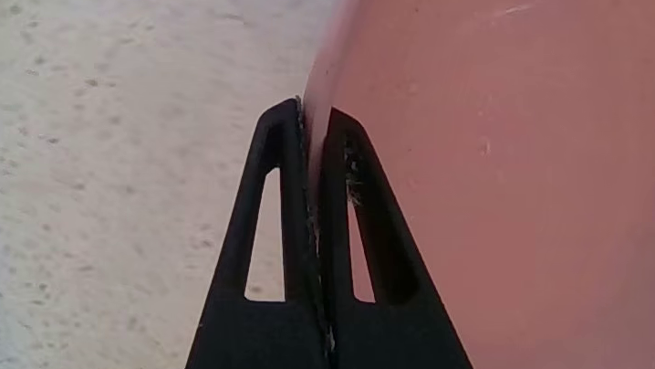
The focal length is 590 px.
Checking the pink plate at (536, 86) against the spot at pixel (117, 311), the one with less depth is the pink plate at (536, 86).
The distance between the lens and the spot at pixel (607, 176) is 0.213 m.
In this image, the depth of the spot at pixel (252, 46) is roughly 0.224 m.
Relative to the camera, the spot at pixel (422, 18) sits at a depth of 0.157 m.
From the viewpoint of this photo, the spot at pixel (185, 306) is 0.252 m away.
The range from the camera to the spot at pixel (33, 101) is 0.207 m.
